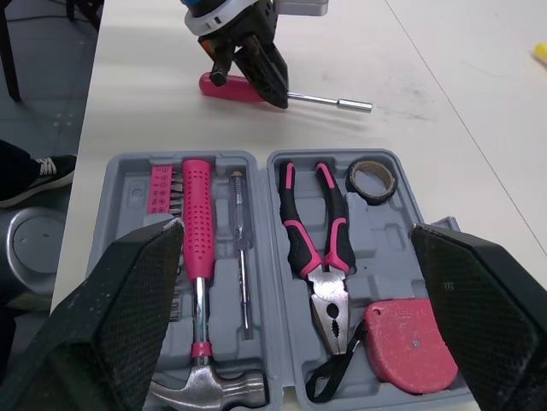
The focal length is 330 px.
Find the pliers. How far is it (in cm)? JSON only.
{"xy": [329, 294], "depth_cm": 22.7}
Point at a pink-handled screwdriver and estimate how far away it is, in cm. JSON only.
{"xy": [238, 90], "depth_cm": 33.6}
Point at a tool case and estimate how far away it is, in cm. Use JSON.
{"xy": [285, 347], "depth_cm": 20.8}
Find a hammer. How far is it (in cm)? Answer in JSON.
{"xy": [209, 391], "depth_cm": 19.2}
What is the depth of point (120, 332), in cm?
6.2
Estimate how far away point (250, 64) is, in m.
0.287
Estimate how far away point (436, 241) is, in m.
0.086
